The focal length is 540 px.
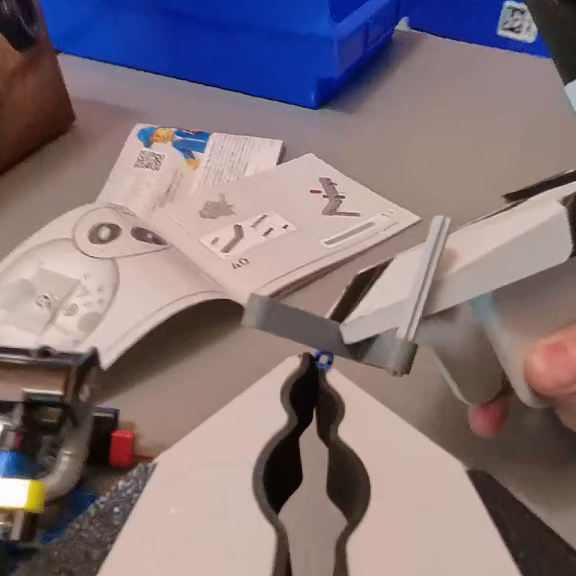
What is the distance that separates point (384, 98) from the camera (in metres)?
0.506

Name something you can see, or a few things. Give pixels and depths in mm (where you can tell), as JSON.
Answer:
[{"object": "open instruction booklet", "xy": [161, 254], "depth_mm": 298}, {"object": "tiny blue lego pin", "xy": [323, 357]}]

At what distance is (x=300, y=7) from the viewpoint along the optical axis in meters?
0.436

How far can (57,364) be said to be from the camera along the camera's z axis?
0.572 ft

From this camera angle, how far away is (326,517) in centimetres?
19.7

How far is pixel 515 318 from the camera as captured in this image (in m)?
0.152

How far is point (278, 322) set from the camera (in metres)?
0.133

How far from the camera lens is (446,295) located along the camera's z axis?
0.139 m

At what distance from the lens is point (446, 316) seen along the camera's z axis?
0.177 m

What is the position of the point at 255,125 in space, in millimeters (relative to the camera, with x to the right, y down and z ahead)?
(-24, -117, 471)
